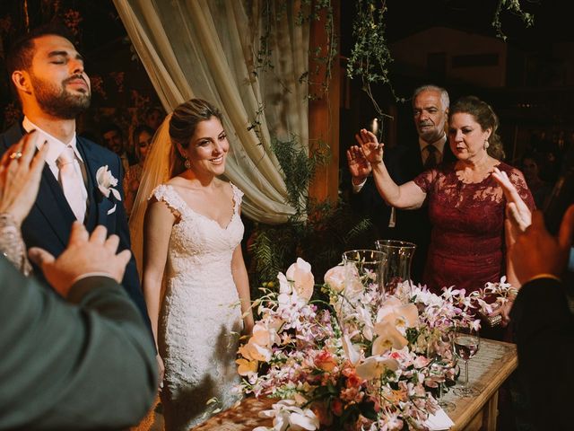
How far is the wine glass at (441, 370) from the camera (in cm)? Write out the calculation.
Endpoints: (440, 331), (446, 410)
Physical span ≈ 24.6 cm
Span in the image = √((446 − 440)² + (410 − 331)²) = 79 px
Focal length ≈ 540 px
Depth = focal length × physical span / span in the image = 540 × 24.6 / 79 = 168.2 cm
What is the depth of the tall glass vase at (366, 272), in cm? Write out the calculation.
Endpoints: (342, 259), (386, 259)
Physical span ≈ 13.1 cm
Span in the image = 386 − 342 = 44 px
Depth = focal length × physical span / span in the image = 540 × 13.1 / 44 = 160.8 cm
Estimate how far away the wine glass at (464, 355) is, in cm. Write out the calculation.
Endpoints: (466, 328), (466, 396)
Physical span ≈ 23.0 cm
Span in the image = 396 − 328 = 68 px
Depth = focal length × physical span / span in the image = 540 × 23.0 / 68 = 182.6 cm
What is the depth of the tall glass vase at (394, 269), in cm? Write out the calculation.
Endpoints: (392, 240), (392, 293)
Physical span ≈ 16.9 cm
Span in the image = 293 − 240 = 53 px
Depth = focal length × physical span / span in the image = 540 × 16.9 / 53 = 172.2 cm
